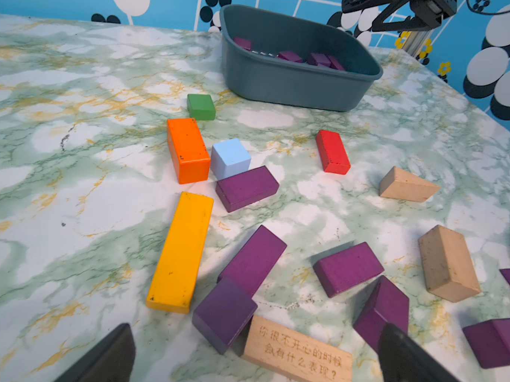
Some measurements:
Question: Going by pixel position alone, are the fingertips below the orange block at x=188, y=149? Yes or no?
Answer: Yes.

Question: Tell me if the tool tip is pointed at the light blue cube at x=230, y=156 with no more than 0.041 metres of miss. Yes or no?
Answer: Yes.

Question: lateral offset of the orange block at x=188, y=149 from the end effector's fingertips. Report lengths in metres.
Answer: Left: 0.060 metres.

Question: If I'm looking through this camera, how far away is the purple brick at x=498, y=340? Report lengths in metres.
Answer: 0.201 metres.

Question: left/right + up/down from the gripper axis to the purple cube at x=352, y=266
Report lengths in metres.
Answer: Right: 0.090 metres / down: 0.067 metres.

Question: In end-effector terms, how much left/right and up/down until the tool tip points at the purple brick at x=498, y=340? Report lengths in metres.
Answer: Right: 0.198 metres / down: 0.102 metres.

